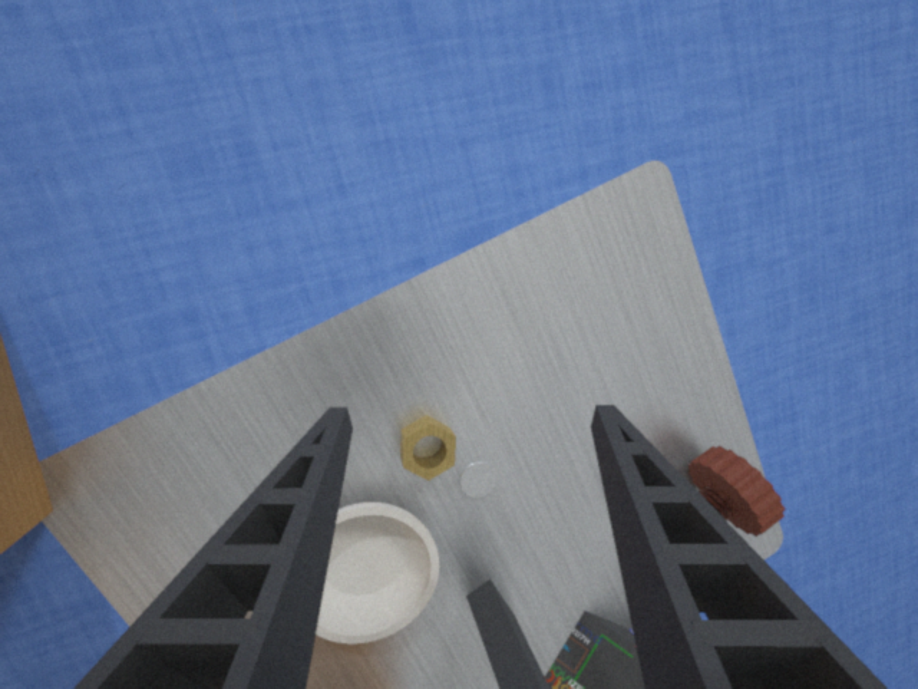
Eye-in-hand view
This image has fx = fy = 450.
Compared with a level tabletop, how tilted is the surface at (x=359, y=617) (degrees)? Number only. 62
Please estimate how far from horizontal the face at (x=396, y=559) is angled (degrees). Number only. 0
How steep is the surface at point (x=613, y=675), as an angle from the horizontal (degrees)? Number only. 31
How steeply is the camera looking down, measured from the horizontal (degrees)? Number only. 73
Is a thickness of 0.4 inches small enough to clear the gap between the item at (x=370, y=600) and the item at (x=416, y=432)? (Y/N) Y
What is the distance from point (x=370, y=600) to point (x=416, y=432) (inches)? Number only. 3.8
